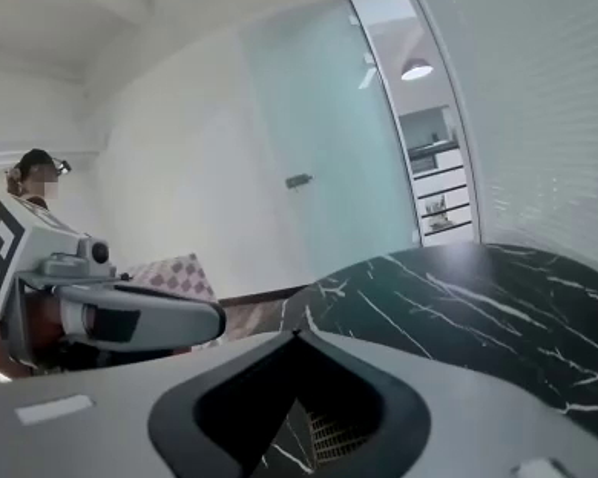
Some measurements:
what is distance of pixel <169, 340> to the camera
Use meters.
0.12 meters
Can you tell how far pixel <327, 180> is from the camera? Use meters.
1.76 meters
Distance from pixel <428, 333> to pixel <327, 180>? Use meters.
1.53 meters
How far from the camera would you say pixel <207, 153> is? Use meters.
1.86 meters
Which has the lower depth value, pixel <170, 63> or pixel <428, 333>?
Pixel <428, 333>
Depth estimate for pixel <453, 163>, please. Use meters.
1.92 meters
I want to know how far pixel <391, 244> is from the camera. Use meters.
1.83 meters
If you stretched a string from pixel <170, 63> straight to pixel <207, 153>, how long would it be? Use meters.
1.02 meters
